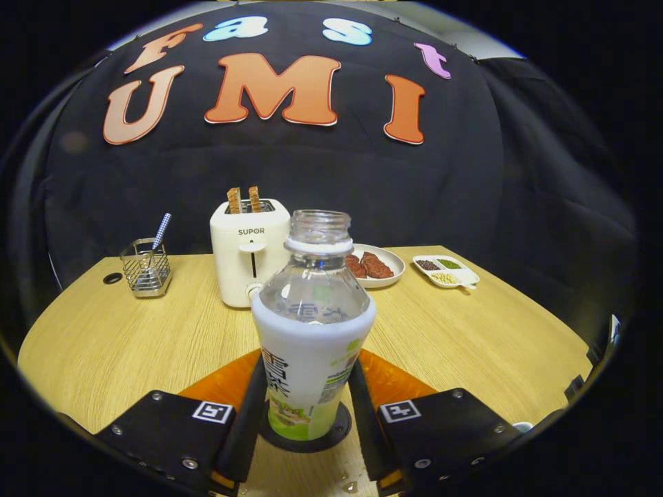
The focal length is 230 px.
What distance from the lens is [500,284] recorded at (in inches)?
20.01

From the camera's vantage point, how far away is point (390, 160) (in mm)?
653

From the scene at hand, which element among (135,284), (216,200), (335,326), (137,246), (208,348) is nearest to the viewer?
(335,326)

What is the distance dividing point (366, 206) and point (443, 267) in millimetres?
309

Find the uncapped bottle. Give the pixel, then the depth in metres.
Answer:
[311, 331], 0.081 metres

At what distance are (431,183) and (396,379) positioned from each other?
31.72 inches

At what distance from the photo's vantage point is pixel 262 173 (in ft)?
1.761

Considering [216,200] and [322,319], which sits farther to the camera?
[216,200]

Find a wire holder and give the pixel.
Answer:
(146, 268)

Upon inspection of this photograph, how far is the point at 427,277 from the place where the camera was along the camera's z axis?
510 mm

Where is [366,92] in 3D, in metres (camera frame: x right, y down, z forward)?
(0.126, -0.564, 0.540)

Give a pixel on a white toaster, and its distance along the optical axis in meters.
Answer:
[248,259], 0.312 meters

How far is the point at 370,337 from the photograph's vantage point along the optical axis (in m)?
0.305

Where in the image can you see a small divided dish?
(445, 271)

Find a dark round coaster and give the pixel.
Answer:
(338, 429)

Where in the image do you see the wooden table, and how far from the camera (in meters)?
(138, 338), 0.213 meters

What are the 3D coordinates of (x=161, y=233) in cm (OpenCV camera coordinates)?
(-32.9, -3.8, 35.2)

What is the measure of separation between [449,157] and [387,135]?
1.011ft

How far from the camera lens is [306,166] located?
572 mm

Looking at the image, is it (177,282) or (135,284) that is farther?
(177,282)

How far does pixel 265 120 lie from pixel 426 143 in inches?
21.42

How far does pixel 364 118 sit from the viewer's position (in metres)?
0.573

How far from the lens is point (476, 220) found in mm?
882
